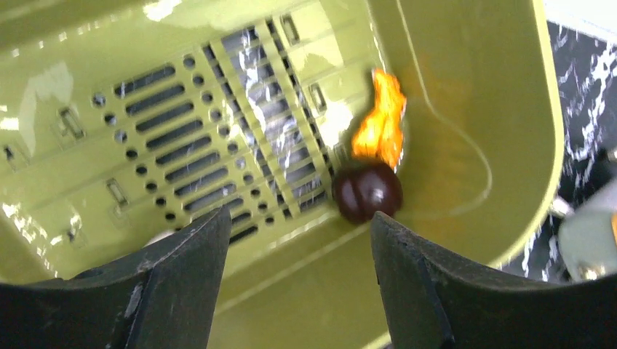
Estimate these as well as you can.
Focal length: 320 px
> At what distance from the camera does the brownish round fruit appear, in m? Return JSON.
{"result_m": 0.272}
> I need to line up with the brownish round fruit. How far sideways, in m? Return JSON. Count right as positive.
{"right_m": 0.057}
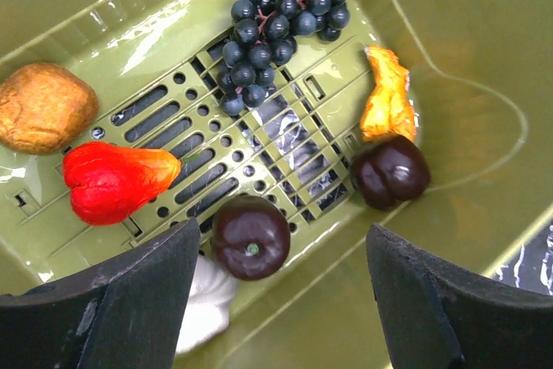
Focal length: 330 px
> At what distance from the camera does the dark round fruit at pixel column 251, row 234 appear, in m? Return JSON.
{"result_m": 0.232}
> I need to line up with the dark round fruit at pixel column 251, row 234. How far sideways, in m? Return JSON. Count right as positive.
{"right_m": -0.022}
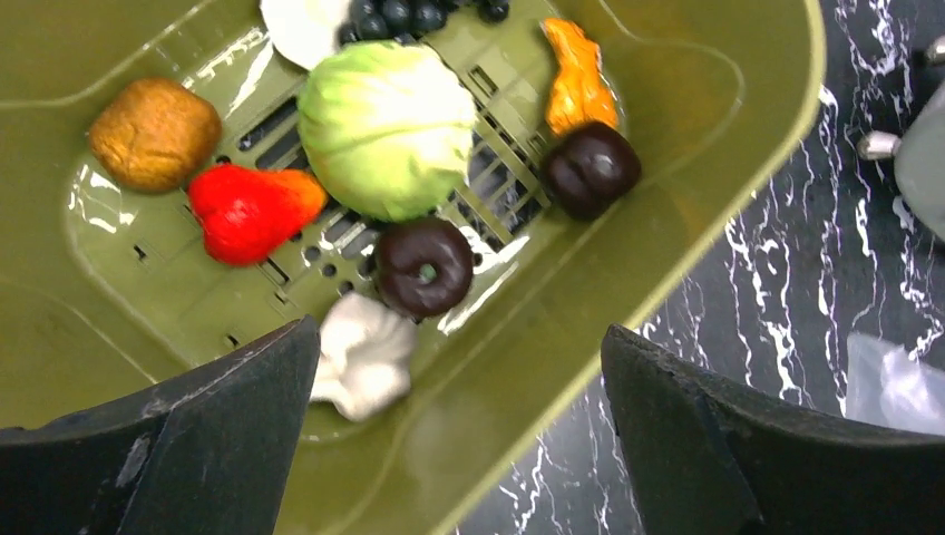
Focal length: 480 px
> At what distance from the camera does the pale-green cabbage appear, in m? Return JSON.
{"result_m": 0.240}
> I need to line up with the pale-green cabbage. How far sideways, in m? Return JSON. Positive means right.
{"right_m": -0.038}
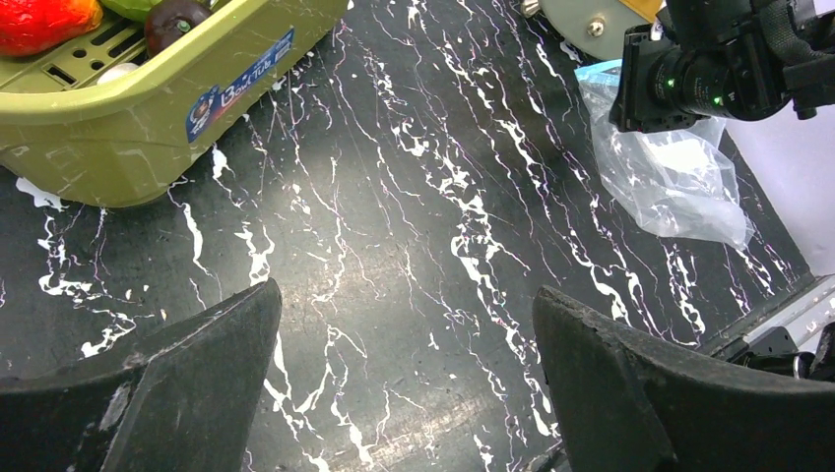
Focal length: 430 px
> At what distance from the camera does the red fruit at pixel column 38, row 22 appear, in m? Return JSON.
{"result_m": 0.293}
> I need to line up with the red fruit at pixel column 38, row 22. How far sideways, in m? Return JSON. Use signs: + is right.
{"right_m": -0.258}
